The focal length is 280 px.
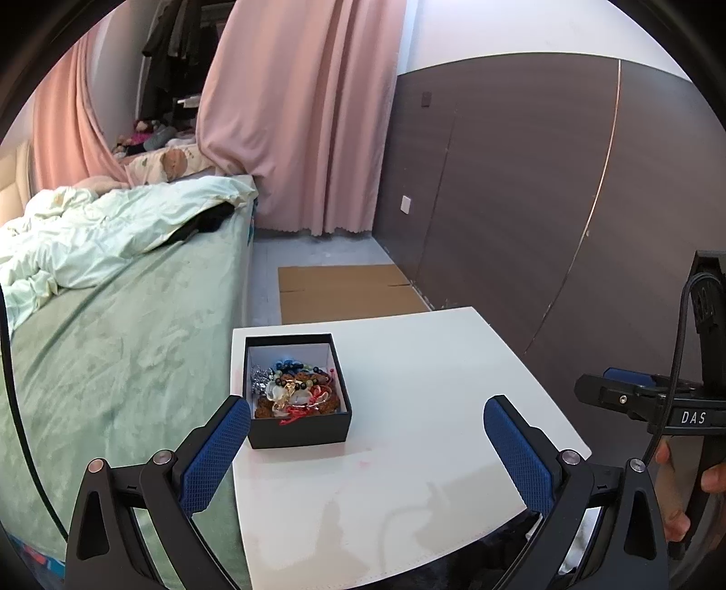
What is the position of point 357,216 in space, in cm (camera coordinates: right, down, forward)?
(-4.8, -64.5, 174.2)

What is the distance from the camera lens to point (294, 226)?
5.589ft

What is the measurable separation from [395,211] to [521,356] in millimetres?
1130

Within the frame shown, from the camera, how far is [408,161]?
1365 millimetres

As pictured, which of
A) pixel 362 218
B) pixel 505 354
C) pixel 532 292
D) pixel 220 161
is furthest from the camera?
pixel 362 218

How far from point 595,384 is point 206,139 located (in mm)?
1697

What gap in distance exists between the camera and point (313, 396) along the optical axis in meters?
0.28

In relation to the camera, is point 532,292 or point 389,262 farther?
point 389,262

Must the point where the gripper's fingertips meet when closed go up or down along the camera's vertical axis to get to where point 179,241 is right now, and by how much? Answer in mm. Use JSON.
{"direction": "up", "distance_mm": 232}

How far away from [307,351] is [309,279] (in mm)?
1096

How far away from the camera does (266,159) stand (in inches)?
54.15

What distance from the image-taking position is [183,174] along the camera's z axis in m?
1.28

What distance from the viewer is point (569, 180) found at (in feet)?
1.80

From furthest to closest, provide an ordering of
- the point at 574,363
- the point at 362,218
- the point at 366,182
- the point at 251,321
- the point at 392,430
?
the point at 362,218 → the point at 366,182 → the point at 251,321 → the point at 574,363 → the point at 392,430

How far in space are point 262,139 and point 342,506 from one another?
5.508 feet

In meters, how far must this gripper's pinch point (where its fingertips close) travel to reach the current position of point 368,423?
0.20

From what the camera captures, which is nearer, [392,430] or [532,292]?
[392,430]

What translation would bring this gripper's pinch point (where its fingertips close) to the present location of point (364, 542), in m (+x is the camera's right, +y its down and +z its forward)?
(-0.001, 0.171, 0.062)

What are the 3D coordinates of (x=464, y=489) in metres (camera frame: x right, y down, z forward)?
(0.107, 0.187, 0.245)

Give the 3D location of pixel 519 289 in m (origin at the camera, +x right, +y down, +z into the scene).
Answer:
(0.494, -0.085, 0.794)

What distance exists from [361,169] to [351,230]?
430 mm

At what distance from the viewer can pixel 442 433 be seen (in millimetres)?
304

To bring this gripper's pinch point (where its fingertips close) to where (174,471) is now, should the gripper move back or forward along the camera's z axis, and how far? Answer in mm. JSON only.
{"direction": "back", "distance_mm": 74}

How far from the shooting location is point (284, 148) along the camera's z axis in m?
1.34

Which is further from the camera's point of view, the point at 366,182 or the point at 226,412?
the point at 366,182

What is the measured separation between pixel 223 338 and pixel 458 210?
100.7 cm

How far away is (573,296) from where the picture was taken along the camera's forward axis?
1.974ft
